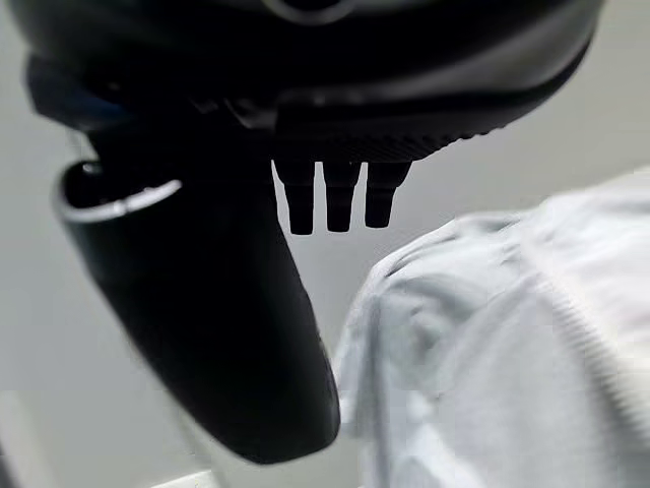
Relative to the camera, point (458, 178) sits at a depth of 16.0 inches.
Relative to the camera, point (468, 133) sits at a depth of 2.5 inches.
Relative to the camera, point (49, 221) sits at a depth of 18.4 inches.
